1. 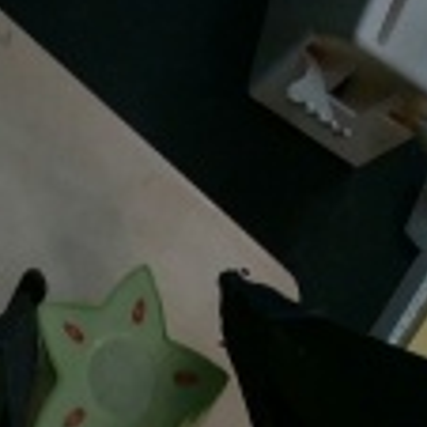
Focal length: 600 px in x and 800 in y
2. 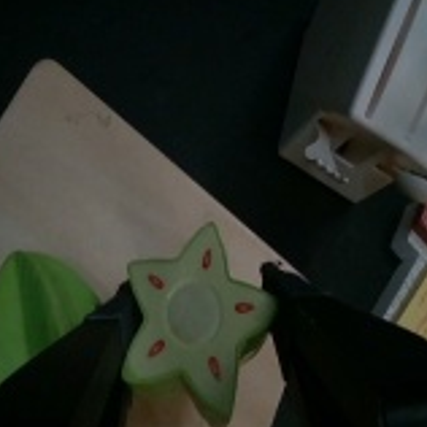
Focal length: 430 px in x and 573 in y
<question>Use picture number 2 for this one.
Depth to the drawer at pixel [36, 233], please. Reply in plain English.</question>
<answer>The camera depth at the drawer at pixel [36, 233] is 6.7in.</answer>
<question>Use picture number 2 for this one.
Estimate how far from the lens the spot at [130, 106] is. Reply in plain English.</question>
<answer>The spot at [130, 106] lies at roughly 11.0in from the camera.</answer>
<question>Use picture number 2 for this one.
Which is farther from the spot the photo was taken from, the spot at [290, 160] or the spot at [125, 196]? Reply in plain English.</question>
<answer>Measured from the camera, the farther of the spot at [290, 160] and the spot at [125, 196] is the spot at [290, 160].</answer>
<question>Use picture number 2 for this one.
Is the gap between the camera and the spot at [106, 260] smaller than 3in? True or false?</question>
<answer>false</answer>
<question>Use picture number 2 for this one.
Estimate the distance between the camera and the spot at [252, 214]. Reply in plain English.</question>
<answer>The camera is separated from the spot at [252, 214] by 11.6in.</answer>
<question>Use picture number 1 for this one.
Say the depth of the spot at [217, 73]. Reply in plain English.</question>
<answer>Measured from the camera, the spot at [217, 73] is 11.8in away.</answer>
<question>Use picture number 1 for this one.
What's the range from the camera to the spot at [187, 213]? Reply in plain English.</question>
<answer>The distance between the lens and the spot at [187, 213] is 7.5in.</answer>
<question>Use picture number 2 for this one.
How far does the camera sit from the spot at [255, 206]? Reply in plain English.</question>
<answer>The depth of the spot at [255, 206] is 11.6in.</answer>
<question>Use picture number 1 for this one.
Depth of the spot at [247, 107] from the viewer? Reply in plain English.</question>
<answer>From where the picture was taken, the spot at [247, 107] is about 12.0in away.</answer>
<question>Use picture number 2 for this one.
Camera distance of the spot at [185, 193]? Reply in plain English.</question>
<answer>As far as I can tell, the spot at [185, 193] is 7.5in from the camera.</answer>
